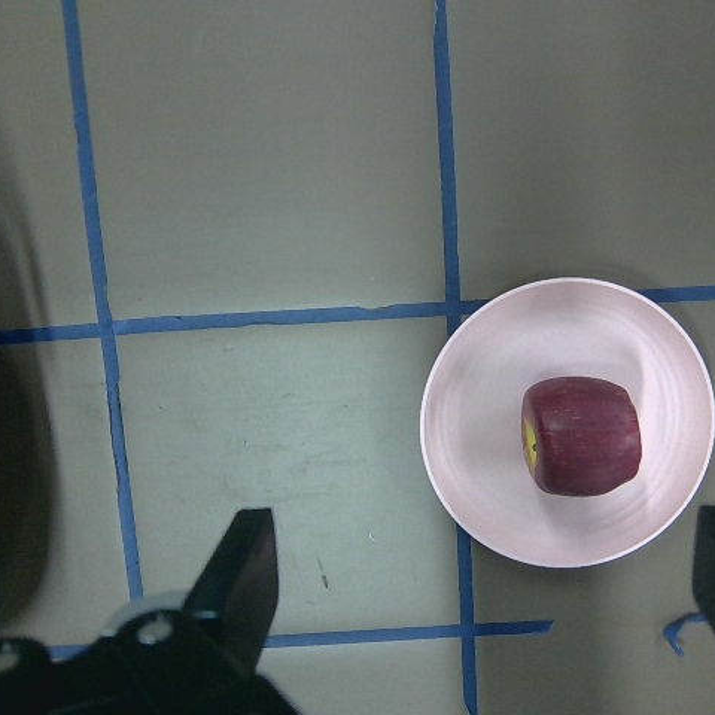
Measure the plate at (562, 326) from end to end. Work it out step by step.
Real size ~ 19.6 cm
Endpoints: (420, 423), (714, 423)
Size in the image = 714 - 420 = 294 px
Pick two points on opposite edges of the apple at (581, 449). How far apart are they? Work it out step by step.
Real size ~ 7.1 cm
Endpoints: (581, 377), (581, 495)
Size in the image = 495 - 377 = 118 px
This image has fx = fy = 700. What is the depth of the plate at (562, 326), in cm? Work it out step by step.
Depth = focal length * real size / size in the image = 700 * 19.6 / 294 = 46.7 cm
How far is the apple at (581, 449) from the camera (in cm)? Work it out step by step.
Depth = focal length * real size / size in the image = 700 * 7.1 / 118 = 42.1 cm
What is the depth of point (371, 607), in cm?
50.7
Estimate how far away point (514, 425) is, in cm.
48.6
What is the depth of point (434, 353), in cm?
48.2
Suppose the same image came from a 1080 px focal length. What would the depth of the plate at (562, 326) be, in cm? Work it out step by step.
Depth = focal length * real size / size in the image = 1080 * 19.6 / 294 = 72.0 cm
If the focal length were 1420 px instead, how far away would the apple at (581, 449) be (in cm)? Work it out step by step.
Depth = focal length * real size / size in the image = 1420 * 7.1 / 118 = 85.4 cm
